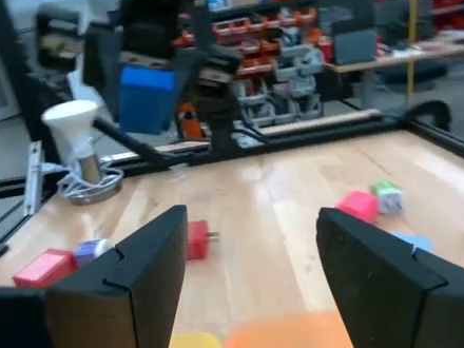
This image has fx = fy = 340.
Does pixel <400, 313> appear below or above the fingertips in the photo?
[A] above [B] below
[B] below
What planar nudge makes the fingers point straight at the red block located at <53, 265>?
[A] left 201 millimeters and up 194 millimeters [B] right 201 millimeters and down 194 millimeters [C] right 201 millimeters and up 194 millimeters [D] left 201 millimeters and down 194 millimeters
[D] left 201 millimeters and down 194 millimeters
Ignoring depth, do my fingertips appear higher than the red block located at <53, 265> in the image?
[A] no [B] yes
[B] yes
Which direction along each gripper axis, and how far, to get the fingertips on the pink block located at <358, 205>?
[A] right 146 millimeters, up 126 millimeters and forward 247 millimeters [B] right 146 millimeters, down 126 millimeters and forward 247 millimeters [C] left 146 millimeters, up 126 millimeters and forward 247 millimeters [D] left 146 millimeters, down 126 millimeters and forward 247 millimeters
[B] right 146 millimeters, down 126 millimeters and forward 247 millimeters
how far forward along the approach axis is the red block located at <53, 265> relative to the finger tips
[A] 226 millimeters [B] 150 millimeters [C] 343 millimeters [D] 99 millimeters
[A] 226 millimeters
